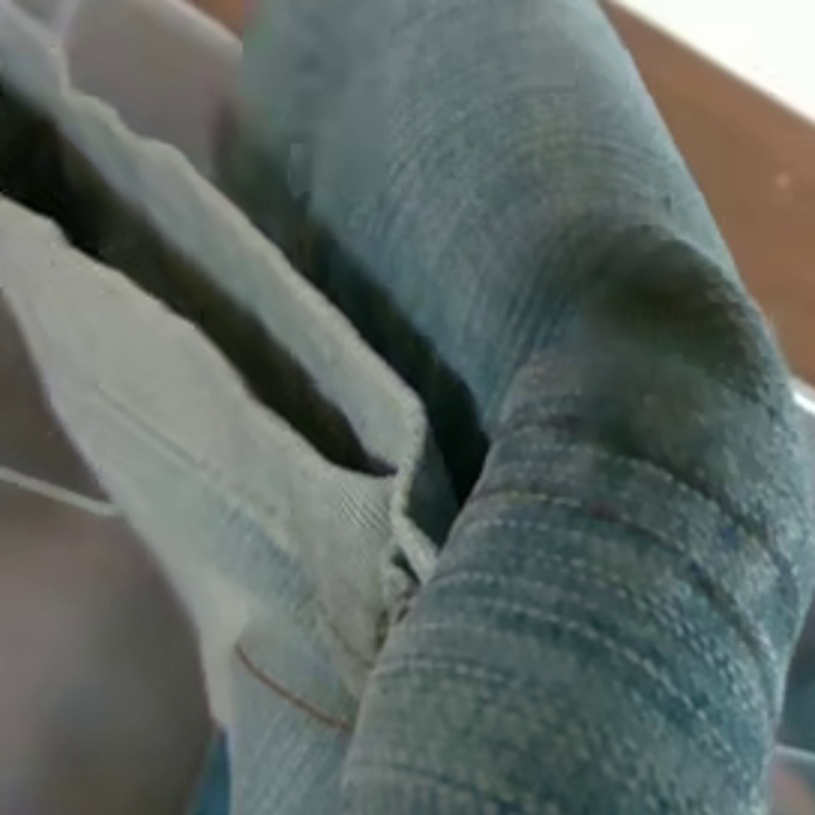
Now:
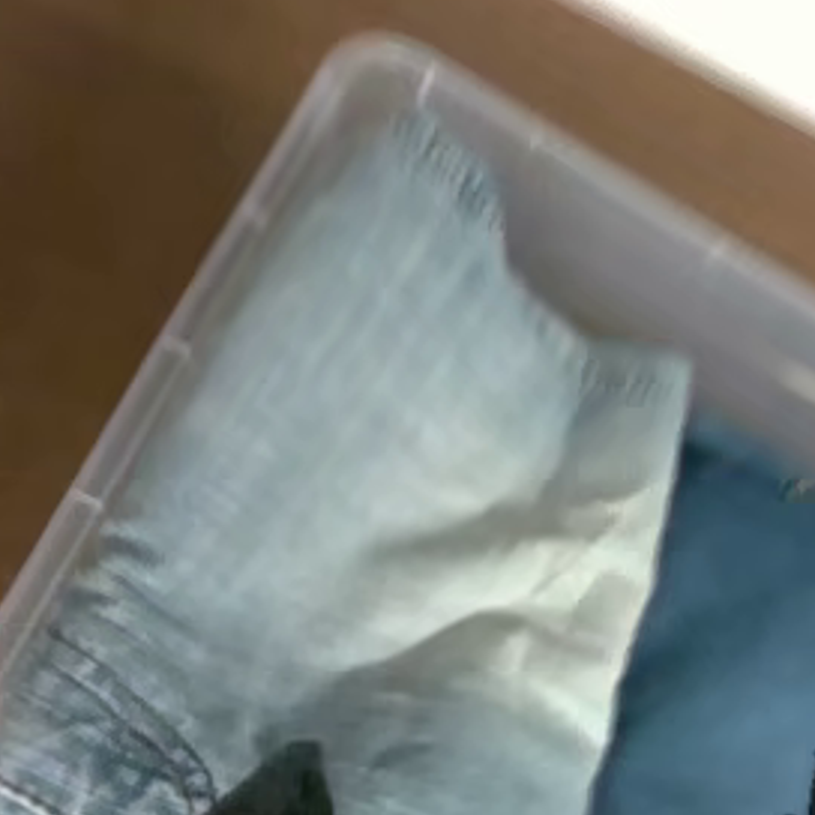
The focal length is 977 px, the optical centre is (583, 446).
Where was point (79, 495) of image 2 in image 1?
out of view
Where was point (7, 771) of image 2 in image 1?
out of view
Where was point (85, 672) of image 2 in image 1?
out of view
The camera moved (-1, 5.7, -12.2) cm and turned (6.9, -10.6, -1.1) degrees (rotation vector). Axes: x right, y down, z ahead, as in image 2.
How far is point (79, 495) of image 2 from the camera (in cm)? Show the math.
Match in image 1: out of view, so can't triangulate
Depth by eye ≈ 25.5 cm
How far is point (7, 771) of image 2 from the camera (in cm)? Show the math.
Match in image 1: out of view, so can't triangulate
Depth by eye ≈ 23.1 cm
